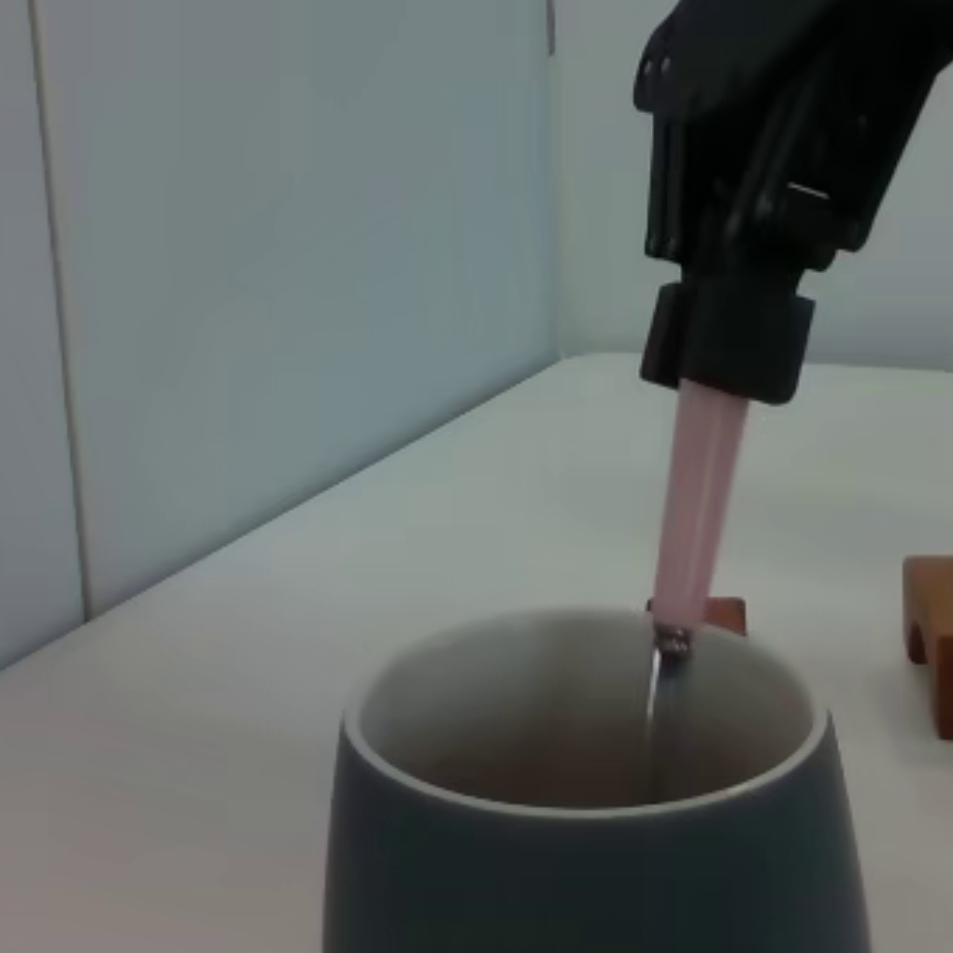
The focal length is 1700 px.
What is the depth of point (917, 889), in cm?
38.4
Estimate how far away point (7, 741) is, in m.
0.496
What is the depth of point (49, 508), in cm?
56.8
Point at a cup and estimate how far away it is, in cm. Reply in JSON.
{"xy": [508, 845], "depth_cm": 24.4}
